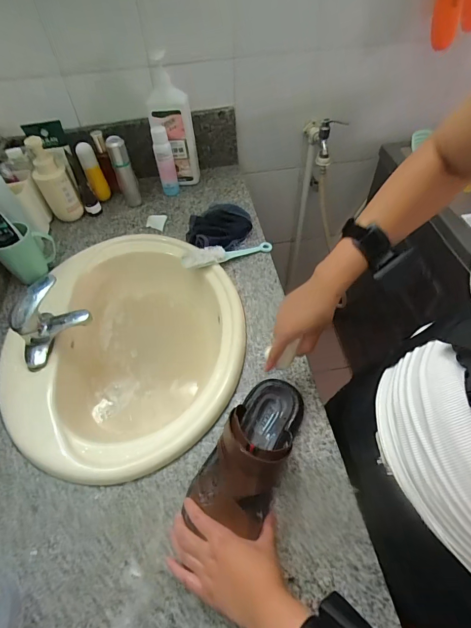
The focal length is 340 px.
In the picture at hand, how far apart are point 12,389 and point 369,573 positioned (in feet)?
2.009

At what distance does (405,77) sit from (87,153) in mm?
848

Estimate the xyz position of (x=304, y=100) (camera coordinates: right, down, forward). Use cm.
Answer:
(18.3, -56.4, 90.7)

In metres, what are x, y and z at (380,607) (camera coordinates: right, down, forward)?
(0.173, 0.351, 0.409)

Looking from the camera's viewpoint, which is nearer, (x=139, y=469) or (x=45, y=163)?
(x=139, y=469)

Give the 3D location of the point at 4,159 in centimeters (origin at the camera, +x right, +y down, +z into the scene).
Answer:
(-52.6, -35.2, 78.0)

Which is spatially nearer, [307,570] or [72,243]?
[307,570]

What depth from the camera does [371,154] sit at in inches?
41.58

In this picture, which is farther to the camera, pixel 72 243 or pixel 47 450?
pixel 72 243

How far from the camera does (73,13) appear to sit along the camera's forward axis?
2.257ft

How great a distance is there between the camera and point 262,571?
14.64 inches

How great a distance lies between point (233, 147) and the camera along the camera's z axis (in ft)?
3.183

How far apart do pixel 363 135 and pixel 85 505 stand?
1.114 m

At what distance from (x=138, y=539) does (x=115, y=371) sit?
0.319 metres

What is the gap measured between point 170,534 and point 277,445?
0.187m

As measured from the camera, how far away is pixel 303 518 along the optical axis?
1.539 feet

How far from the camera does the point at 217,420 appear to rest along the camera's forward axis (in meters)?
0.558

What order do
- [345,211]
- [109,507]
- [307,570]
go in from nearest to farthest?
[307,570] → [109,507] → [345,211]

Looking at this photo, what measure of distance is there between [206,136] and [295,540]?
920 mm

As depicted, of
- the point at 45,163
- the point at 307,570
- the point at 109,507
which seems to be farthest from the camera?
the point at 45,163

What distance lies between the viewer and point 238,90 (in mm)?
918

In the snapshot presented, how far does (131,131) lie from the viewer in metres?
0.865

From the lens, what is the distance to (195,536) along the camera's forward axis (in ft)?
1.367
